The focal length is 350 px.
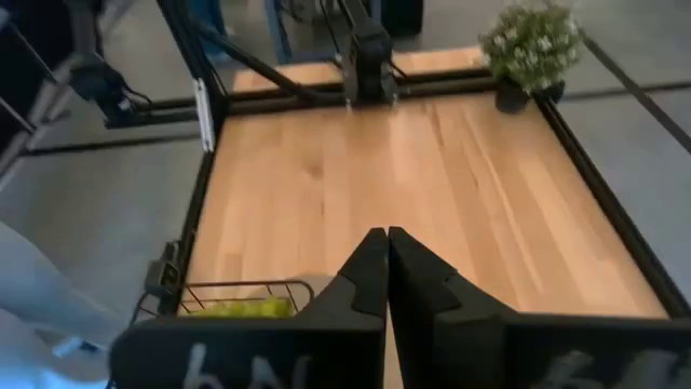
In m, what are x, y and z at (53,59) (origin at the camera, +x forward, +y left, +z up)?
(2.200, 1.844, 0.863)

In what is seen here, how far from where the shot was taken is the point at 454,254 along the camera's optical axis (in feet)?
1.872

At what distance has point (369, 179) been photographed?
68.1 cm

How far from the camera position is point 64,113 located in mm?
2288

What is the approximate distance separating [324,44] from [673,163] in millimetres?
1896

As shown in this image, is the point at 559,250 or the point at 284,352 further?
the point at 559,250

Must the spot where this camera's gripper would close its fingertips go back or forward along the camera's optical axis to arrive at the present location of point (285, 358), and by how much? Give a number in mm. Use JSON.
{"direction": "back", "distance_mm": 75}

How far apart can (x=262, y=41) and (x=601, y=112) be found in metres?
2.137

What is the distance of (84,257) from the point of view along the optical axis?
61.95 inches

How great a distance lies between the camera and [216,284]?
21.71 inches

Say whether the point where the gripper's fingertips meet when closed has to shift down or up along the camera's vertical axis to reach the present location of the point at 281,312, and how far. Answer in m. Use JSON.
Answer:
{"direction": "down", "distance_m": 0.130}

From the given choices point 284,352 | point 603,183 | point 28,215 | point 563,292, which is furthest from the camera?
point 28,215

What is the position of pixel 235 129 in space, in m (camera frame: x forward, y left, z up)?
(0.801, 0.246, 0.152)

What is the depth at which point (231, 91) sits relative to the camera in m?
0.875

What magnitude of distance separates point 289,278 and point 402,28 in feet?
7.297

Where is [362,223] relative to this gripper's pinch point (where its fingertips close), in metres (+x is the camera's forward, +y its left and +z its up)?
(0.511, -0.024, -0.031)

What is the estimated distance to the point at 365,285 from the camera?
0.072 meters

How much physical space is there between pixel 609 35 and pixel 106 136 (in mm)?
3363

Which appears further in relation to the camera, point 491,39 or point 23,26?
point 23,26

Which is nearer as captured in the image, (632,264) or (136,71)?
(632,264)

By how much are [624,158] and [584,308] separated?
1.590 m

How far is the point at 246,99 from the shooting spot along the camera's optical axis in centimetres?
84.9

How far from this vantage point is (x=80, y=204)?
177.9cm

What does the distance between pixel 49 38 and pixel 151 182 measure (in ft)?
4.164

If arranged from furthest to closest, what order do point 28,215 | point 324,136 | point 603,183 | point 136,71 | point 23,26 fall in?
1. point 136,71
2. point 23,26
3. point 28,215
4. point 324,136
5. point 603,183

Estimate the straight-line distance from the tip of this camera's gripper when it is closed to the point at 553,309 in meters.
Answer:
0.515

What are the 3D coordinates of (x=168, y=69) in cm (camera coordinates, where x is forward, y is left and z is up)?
(238.3, 119.6, 86.4)
